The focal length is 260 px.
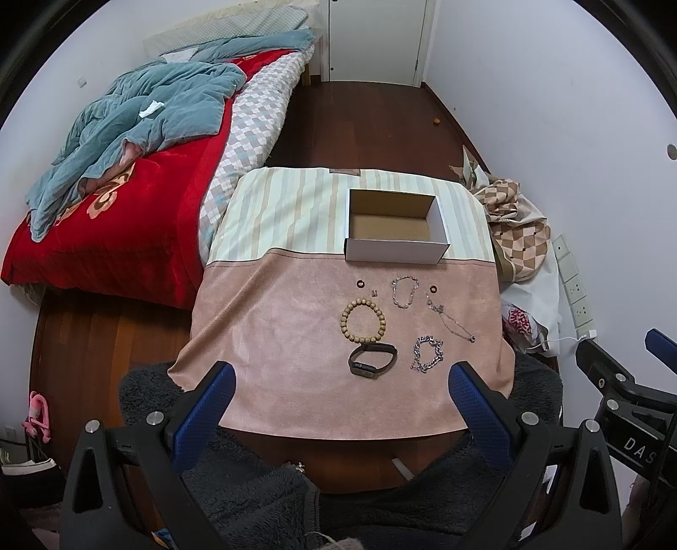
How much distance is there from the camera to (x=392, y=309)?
430 mm

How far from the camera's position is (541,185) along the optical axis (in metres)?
0.784

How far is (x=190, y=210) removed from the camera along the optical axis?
46.0 centimetres

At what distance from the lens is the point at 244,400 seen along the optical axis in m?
0.356

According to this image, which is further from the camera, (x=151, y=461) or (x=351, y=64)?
(x=351, y=64)

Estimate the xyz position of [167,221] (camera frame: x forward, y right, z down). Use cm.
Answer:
(45.2, -37.1, -14.1)

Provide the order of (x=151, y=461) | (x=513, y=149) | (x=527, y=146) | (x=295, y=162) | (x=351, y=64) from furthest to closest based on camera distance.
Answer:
1. (x=351, y=64)
2. (x=295, y=162)
3. (x=513, y=149)
4. (x=527, y=146)
5. (x=151, y=461)

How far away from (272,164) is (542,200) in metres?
1.322

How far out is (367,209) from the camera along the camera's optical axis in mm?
503

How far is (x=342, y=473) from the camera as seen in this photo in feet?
2.192

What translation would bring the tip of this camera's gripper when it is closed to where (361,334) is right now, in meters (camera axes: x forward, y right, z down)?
(0.281, 0.034, 0.041)

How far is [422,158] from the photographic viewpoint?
4.281 feet

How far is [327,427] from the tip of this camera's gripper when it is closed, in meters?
0.278

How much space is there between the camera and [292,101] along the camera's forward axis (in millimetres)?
1610

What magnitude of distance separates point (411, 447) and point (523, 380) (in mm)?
505

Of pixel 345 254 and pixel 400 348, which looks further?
pixel 345 254

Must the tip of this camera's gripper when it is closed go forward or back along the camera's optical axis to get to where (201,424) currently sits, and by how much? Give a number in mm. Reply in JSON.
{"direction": "back", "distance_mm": 54}

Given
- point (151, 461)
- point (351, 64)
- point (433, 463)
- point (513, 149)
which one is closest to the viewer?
point (151, 461)

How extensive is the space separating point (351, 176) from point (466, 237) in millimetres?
295

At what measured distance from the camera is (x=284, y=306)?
16.83 inches

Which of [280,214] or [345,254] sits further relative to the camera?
[280,214]

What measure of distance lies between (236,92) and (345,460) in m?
1.368

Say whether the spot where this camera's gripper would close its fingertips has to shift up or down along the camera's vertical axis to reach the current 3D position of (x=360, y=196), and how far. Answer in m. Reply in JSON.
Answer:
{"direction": "up", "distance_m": 0.208}

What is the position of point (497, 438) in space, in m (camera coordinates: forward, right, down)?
(0.066, 0.054, 0.052)

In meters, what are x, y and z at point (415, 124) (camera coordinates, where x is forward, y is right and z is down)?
(1.483, 0.516, -1.124)

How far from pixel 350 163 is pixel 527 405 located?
1.287 meters

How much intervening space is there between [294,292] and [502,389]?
40.8 cm
